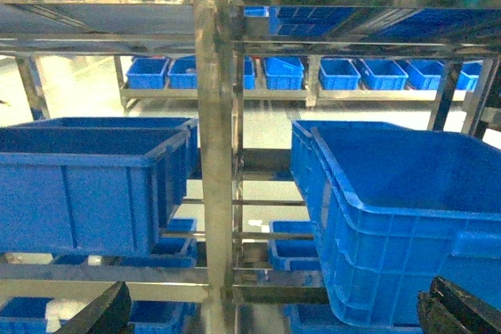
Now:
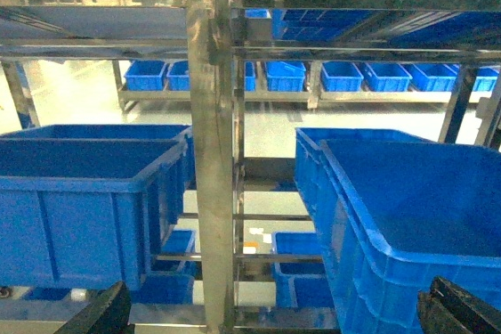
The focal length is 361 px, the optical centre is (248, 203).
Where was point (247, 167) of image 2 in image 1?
[246, 158]
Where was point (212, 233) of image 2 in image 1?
[214, 198]
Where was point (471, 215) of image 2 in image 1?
[450, 196]
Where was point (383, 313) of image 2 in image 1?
[358, 261]
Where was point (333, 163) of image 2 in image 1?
[321, 145]
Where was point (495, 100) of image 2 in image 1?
[477, 94]
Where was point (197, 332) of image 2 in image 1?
[200, 291]
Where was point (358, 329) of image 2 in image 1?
[339, 281]
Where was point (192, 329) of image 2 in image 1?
[195, 287]
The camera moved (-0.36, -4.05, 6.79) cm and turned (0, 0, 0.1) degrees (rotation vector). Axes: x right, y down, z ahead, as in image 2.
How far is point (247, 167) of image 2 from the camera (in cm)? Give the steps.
Match in image 1: (246, 158)
Lens distortion: small
With the camera's turn undone = (246, 158) rotated by (0, 0, -0.1) degrees = (246, 158)
Shift in y = 158 − 167 = -9 px, too small to triangulate
Estimated depth ≈ 118.6 cm
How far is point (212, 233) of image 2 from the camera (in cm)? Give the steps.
Match in image 1: (214, 198)
Lens distortion: small
With the camera's turn undone = (214, 198) rotated by (0, 0, -0.1) degrees = (214, 198)
Shift in y = 198 − 233 = -35 px
Pixels from centre = 198 − 203 = -5 px
Depth = (focal length × move down − pixels from centre × move ahead) / shift = (361 × (-4.05) − (-5) × 6.79) / (-35) = (-1462.05 − (-33.95)) / (-35) = -1428.1 / (-35) = 40.8 cm
